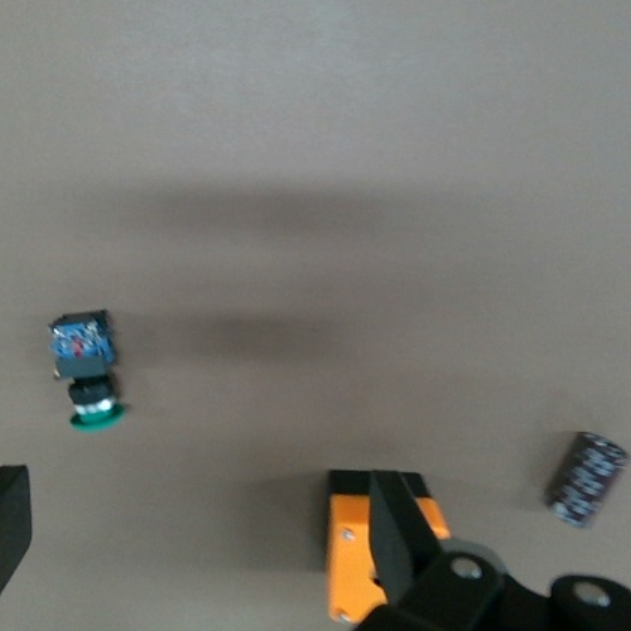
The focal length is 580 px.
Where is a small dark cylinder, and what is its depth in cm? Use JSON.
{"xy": [588, 478], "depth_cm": 40.1}
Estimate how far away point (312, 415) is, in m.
0.422
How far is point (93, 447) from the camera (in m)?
0.437
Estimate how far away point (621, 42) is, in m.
0.351
